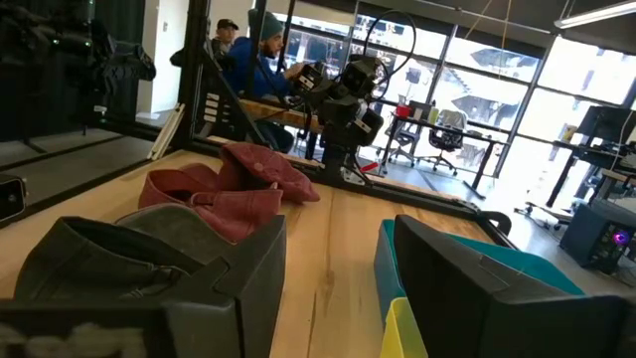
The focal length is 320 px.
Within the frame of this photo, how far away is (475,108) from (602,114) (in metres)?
1.292

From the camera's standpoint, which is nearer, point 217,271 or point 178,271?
point 217,271

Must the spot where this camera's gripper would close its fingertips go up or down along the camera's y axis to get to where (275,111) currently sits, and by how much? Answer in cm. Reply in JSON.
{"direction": "up", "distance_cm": 40.4}

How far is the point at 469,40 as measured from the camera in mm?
4023

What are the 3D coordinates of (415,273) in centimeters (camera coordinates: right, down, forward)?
(2.7, 2.6, 8.8)

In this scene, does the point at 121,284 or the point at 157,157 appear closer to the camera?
the point at 121,284

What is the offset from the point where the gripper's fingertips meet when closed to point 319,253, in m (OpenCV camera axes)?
(-0.006, 0.090, 0.367)

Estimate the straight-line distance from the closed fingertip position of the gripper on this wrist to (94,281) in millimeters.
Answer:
267

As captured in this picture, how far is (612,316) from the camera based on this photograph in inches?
1.44

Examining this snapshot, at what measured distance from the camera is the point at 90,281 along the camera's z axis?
272 mm

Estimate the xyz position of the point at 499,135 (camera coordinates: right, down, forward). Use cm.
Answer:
(240.7, -57.5, 421.7)

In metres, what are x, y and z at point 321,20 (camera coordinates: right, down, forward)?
(0.065, -1.979, 4.002)

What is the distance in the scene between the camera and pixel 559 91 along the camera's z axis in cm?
397.1

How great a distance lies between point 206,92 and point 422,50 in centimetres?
404.1

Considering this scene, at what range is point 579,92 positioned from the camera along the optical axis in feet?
12.953

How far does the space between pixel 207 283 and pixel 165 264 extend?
0.931 ft

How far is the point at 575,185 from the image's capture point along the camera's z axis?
12.954 feet

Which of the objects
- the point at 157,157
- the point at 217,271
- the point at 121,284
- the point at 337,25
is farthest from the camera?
the point at 337,25

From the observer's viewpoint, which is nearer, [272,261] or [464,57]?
[272,261]

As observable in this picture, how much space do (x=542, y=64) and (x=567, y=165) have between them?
127.7cm

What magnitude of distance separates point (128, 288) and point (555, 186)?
16.199ft

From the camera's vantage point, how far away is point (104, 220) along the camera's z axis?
42.4 centimetres

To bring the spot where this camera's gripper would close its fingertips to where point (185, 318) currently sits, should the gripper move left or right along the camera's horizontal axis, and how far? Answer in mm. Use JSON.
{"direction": "left", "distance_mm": 27}

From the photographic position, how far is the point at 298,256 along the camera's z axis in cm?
45.4

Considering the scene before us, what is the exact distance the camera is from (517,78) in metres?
4.025

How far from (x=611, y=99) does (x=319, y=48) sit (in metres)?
3.648

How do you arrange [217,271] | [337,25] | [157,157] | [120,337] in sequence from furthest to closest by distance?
[337,25] > [157,157] > [217,271] > [120,337]
